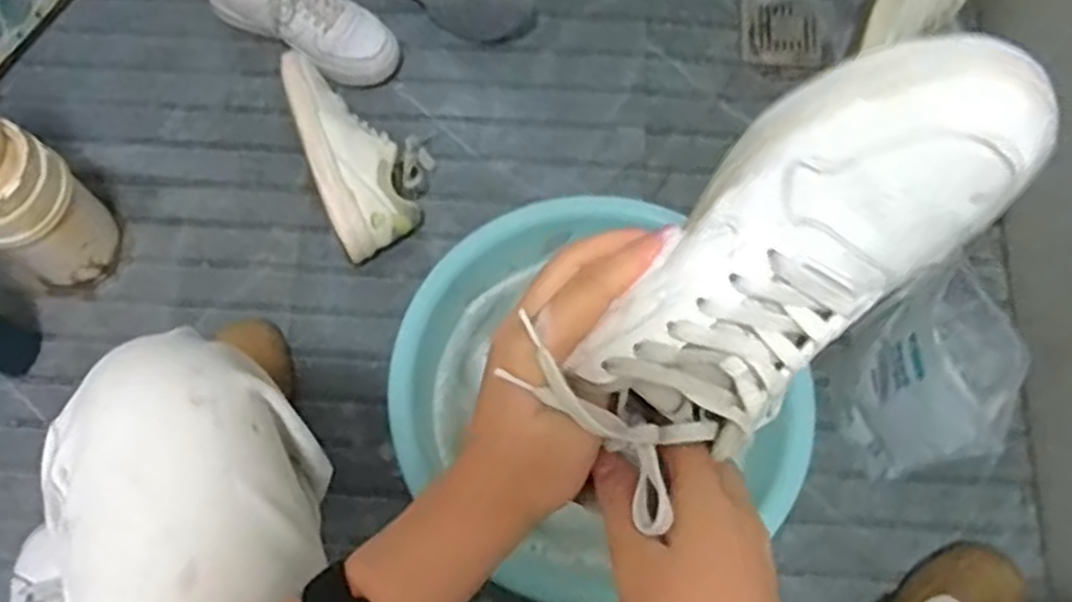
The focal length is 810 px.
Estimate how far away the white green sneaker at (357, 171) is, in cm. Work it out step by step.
Opposite edges: (291, 50), (375, 255)
Actual size across the line of sight ≈ 23.2 cm
Apparent size = √((375 − 291)² + (255 − 50)²) = 222 px
Depth = focal length × actual size / apparent size = 810 × 23.2 / 222 = 84.6 cm
